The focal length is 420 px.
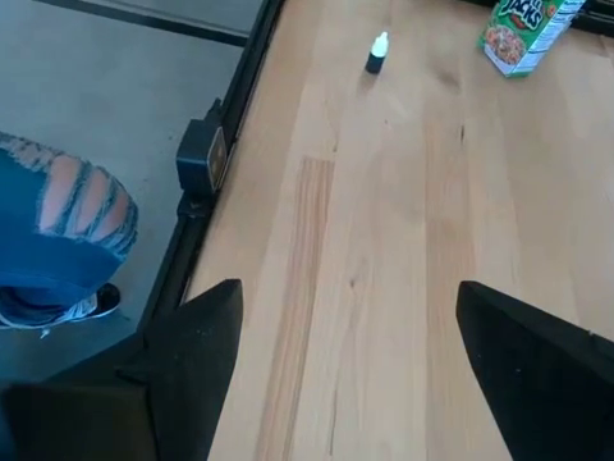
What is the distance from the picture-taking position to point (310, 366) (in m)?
0.310

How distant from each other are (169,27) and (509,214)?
177.1cm

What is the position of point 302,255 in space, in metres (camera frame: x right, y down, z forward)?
(-0.004, 0.021, 0.357)

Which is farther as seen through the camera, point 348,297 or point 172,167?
point 172,167

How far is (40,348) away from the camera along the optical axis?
3.418 ft

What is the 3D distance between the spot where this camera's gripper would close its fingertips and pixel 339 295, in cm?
23.7

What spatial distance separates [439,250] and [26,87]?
5.448 feet

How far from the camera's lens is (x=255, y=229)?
36.4cm

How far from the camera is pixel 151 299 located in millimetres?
318

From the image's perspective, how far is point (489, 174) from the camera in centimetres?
43.6

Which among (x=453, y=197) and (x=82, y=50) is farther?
(x=82, y=50)

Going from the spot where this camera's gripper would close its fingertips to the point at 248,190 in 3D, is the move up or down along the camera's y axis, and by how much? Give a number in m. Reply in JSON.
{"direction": "up", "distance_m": 0.055}

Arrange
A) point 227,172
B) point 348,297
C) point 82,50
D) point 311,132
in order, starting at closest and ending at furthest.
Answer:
point 348,297 < point 227,172 < point 311,132 < point 82,50

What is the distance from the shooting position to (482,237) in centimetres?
39.3

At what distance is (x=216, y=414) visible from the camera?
0.294 feet

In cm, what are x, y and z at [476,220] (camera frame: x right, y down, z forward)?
(16.6, -0.9, 40.2)

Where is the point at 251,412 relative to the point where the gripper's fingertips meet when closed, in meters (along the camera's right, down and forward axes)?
(-0.051, 0.109, 0.180)

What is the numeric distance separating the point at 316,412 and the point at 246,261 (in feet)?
0.423

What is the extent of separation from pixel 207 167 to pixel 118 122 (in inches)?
51.67

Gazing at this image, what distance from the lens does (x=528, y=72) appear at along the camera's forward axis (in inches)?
20.74

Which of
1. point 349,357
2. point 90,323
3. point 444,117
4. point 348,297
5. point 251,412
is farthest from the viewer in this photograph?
point 90,323

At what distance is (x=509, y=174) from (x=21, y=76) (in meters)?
1.722

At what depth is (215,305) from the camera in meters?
0.088

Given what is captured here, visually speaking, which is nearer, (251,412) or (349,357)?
(251,412)

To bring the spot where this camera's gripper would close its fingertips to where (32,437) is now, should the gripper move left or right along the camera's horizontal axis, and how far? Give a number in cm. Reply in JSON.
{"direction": "left", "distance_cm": 3.8}

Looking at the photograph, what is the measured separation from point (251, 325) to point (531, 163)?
354 millimetres

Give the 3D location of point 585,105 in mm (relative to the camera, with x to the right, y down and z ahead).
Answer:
(359, -161, 524)
